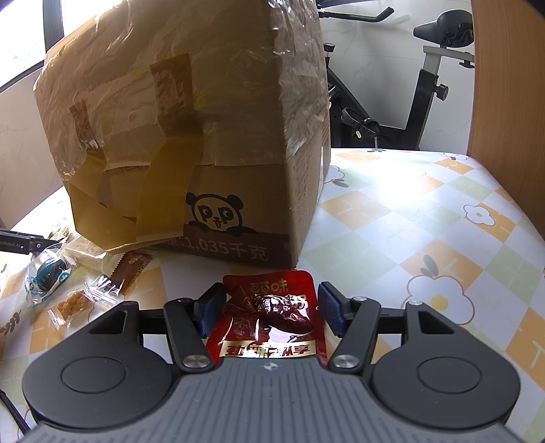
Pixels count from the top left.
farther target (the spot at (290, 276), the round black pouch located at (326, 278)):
Not in view
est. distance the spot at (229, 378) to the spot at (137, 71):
0.169 m
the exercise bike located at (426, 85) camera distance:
0.627 m
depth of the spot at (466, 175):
0.292 m
